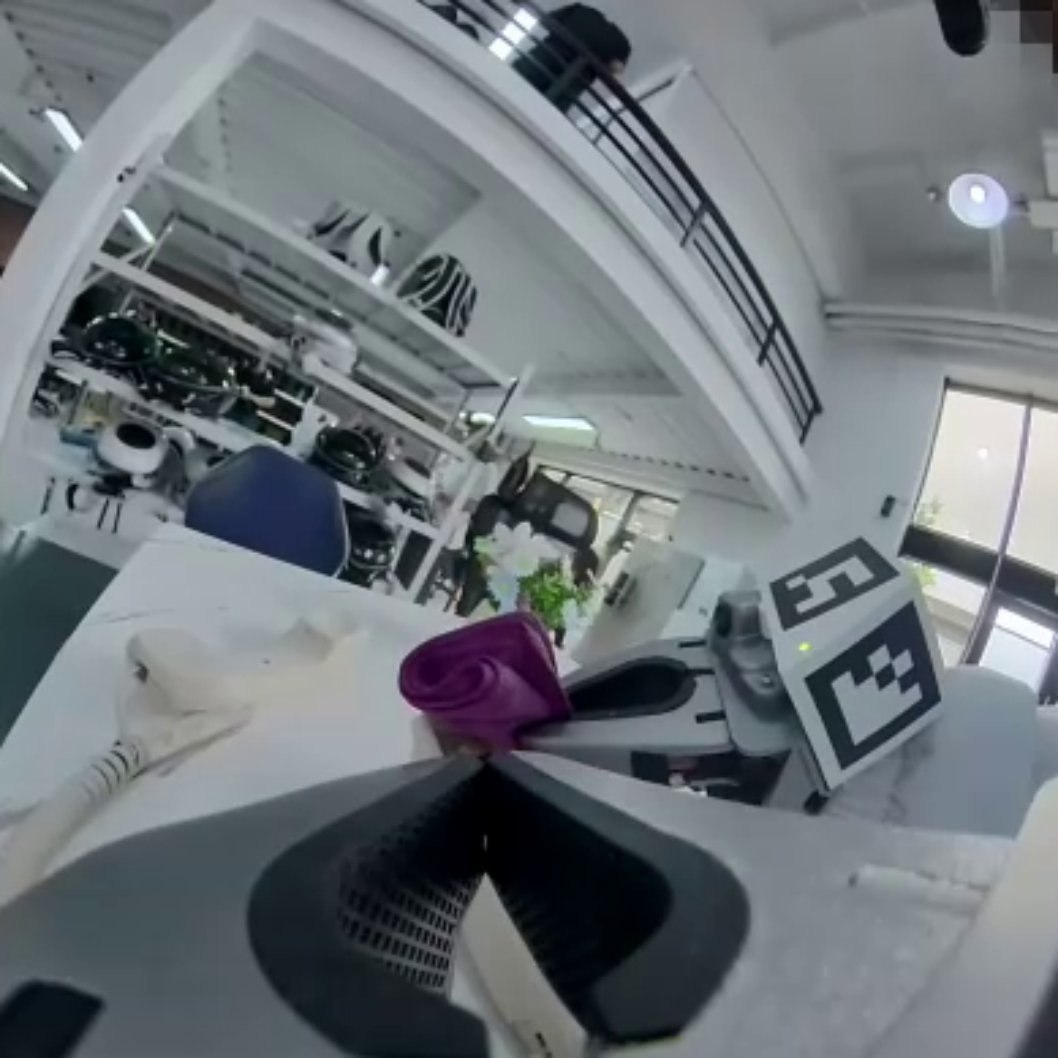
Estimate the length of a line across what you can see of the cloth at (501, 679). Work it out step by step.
True span ≈ 7.1 cm
Edge pixels: (423, 712), (554, 658)
Span in pixels = √((554 - 423)² + (712 - 658)²) = 142 px
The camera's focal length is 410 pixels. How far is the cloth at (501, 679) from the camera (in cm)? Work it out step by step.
Distance = focal length · true span / span in pixels = 410 · 7.1 / 142 = 20.5 cm
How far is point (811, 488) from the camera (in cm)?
326.4
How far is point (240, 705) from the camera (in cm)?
22.8
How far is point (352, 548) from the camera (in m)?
1.950
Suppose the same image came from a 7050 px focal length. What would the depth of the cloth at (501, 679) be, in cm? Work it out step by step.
Distance = focal length · true span / span in pixels = 7050 · 7.1 / 142 = 352.5 cm
